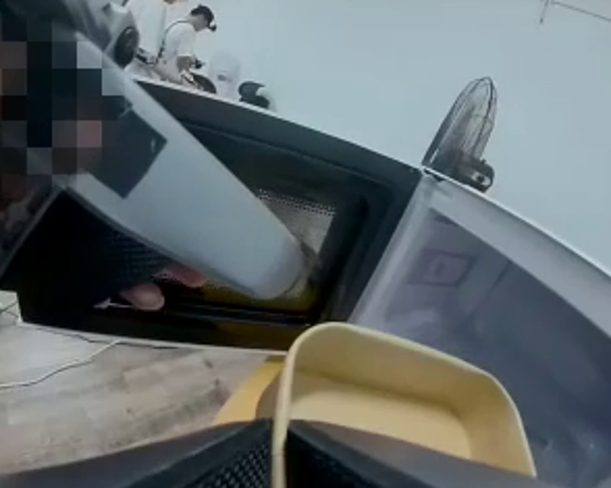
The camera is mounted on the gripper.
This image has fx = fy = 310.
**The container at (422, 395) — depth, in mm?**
162 millimetres.

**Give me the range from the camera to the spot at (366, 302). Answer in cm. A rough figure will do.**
34 centimetres.

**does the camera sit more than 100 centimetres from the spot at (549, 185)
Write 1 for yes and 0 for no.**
1

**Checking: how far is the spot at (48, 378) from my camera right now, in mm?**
831 millimetres.

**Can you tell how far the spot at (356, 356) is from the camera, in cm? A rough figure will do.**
15 centimetres.

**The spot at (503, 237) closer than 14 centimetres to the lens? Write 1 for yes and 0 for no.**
0

